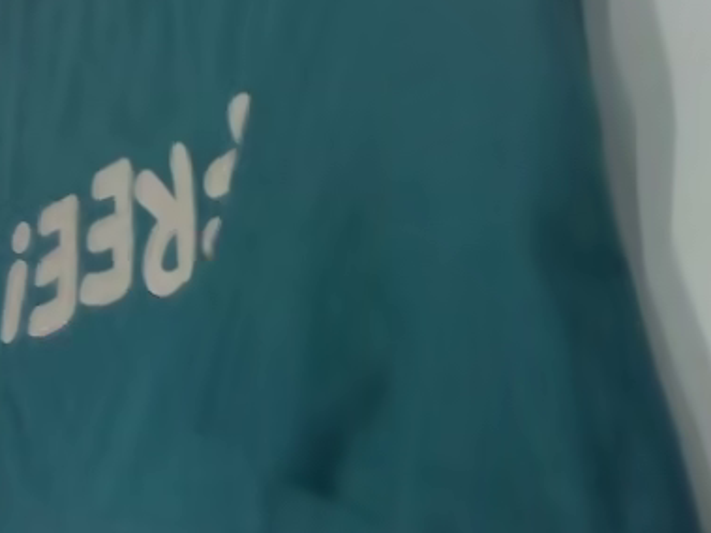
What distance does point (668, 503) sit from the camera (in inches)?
8.99

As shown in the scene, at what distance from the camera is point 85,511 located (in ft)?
1.268

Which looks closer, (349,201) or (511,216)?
(511,216)

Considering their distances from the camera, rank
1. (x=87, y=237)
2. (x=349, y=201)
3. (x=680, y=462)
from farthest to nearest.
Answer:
1. (x=87, y=237)
2. (x=349, y=201)
3. (x=680, y=462)

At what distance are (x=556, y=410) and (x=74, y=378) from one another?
0.220 m

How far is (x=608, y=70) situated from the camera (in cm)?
26.5

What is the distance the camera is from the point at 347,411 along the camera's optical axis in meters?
0.297

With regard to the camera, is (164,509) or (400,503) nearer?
(400,503)

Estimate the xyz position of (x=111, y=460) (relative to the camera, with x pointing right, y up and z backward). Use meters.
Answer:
(-0.083, -0.066, -0.380)

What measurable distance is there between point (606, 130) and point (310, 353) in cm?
10.0

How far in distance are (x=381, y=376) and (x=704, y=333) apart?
0.085 m

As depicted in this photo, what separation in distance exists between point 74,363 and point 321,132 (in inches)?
5.79

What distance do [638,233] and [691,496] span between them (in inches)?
2.26

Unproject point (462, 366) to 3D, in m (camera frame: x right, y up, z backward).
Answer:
(0.025, -0.024, -0.268)

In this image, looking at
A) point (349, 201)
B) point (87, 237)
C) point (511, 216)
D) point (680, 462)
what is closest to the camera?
point (680, 462)

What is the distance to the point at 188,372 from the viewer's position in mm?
357

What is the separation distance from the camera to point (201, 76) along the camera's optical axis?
1.265 feet

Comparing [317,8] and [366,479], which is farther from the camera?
[317,8]

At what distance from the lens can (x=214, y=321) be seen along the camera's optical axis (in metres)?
0.351

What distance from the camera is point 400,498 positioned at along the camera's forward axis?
0.900 ft

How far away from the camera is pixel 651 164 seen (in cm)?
25.2

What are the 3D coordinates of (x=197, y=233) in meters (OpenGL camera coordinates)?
(-0.051, 0.011, -0.368)

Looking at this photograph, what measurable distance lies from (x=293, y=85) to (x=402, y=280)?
0.084 metres
